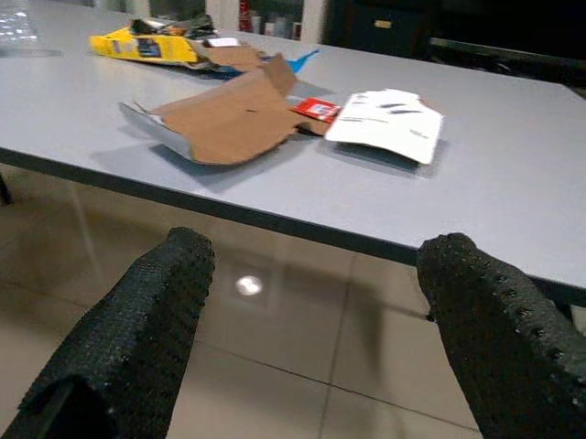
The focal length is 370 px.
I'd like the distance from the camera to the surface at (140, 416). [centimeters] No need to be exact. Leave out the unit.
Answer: 6
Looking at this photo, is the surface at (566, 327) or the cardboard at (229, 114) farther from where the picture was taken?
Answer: cardboard at (229, 114)
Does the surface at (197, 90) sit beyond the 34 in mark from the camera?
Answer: No.
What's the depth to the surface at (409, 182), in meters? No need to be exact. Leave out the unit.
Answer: 0.33
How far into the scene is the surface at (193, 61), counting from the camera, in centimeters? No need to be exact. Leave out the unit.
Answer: 51
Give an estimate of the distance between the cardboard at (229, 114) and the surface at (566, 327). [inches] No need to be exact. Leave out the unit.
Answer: 15
